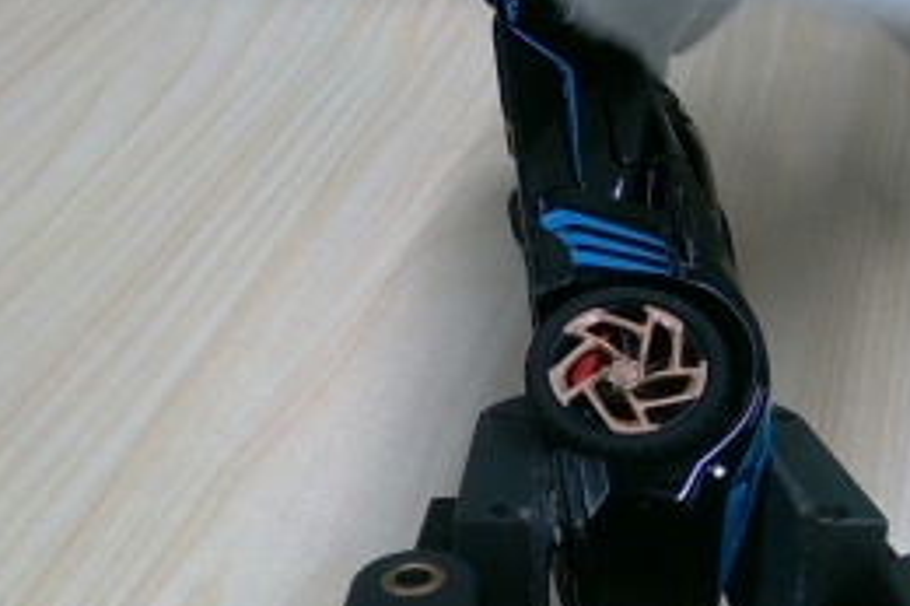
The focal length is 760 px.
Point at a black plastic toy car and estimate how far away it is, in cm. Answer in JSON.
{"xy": [645, 359], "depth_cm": 7.8}
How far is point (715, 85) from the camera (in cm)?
21.3
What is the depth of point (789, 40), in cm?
22.4
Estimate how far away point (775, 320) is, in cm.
16.7
